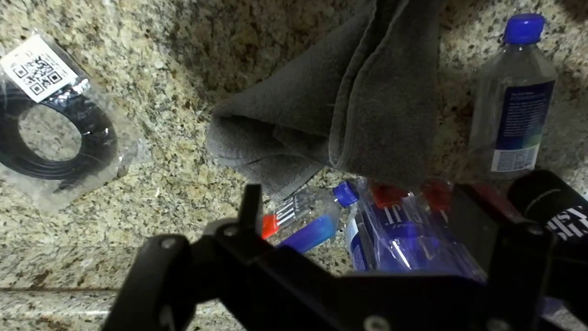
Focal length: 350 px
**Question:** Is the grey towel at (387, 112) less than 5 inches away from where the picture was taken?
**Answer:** No.

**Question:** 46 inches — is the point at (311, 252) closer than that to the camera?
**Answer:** Yes.

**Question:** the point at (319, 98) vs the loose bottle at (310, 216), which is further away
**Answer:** The loose bottle at (310, 216).

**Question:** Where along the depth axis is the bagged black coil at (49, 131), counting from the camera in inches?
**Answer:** 16.3 inches.

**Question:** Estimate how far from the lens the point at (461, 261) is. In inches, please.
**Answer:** 14.0 inches.

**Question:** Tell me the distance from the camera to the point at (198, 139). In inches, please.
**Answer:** 16.9 inches.

